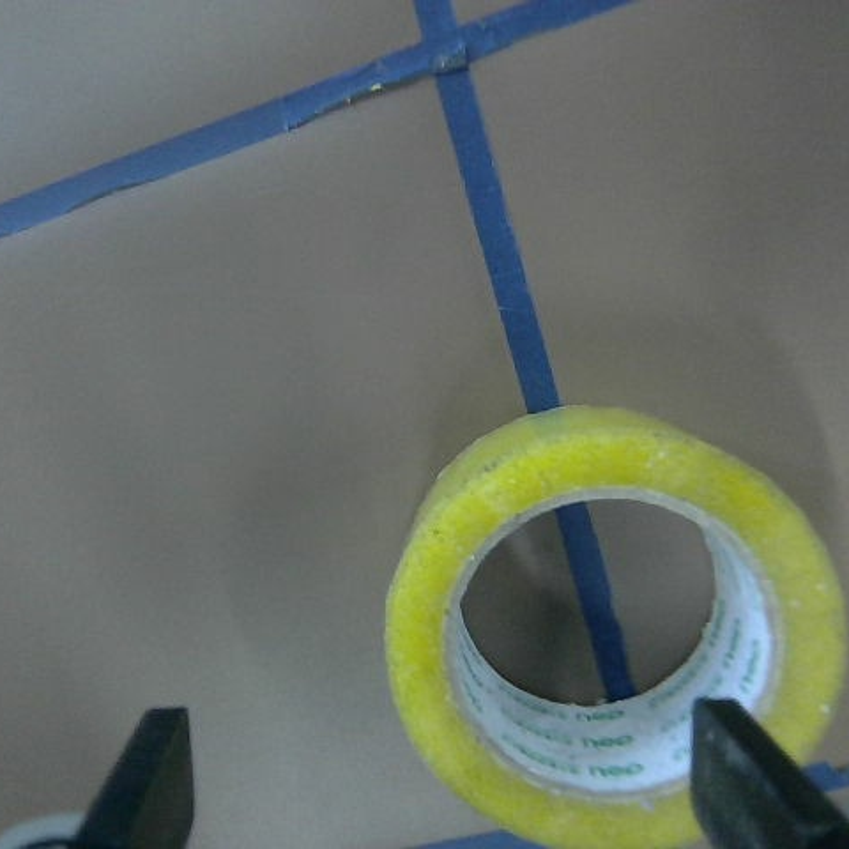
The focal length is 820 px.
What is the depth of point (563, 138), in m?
0.231
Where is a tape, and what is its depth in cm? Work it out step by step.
Location: (573, 777)
Edges: (410, 538), (816, 741)
Apparent span = sqrt((816 - 410)^2 + (741 - 538)^2) = 454 px
True span: about 11.1 cm
Distance from the camera = focal length * true span / apparent span = 820 * 11.1 / 454 = 20.0 cm
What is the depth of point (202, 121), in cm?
24.4
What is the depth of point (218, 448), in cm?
25.9
